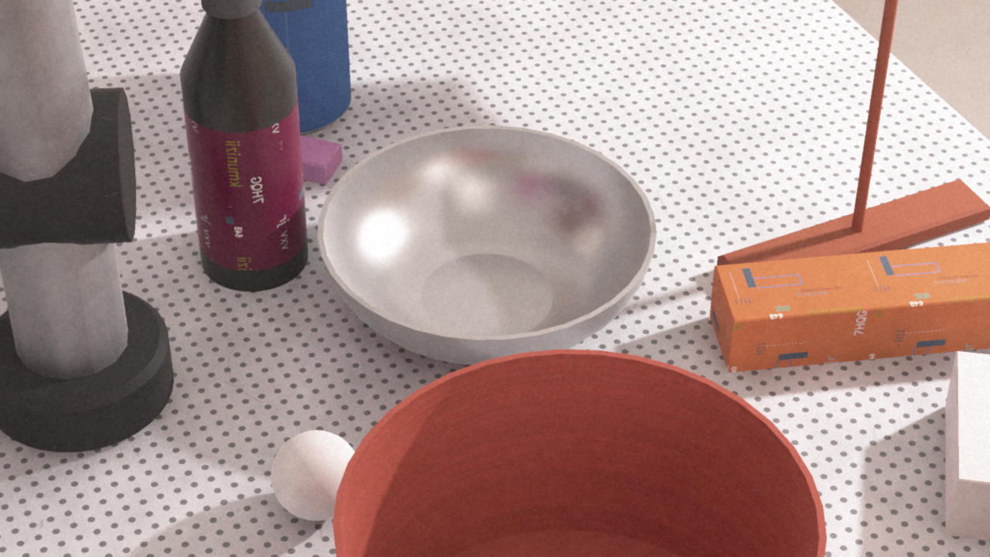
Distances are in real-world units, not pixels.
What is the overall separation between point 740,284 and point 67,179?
35.1 cm

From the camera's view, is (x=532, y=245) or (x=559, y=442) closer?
(x=559, y=442)

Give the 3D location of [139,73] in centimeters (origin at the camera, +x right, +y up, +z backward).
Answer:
(-21.8, 12.6, -128.2)

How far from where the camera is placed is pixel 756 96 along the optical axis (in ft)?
4.156

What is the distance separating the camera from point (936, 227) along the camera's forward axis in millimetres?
1157

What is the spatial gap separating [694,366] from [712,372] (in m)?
0.010

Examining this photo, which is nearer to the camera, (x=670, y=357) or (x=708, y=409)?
(x=708, y=409)

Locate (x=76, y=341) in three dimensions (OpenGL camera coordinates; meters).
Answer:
(-0.202, -0.031, -1.010)

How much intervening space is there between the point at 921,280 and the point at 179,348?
1.274 feet

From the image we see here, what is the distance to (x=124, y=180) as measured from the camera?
962 mm

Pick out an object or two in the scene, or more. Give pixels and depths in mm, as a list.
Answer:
- bowl (486,241): 1152 mm

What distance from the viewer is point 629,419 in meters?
0.941

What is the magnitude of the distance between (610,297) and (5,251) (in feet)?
1.031

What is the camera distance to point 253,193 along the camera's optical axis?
1084mm

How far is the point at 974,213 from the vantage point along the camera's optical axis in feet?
3.822

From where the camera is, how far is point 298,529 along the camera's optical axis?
99.6cm

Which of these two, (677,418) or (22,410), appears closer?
(677,418)

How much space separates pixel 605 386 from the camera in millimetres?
932
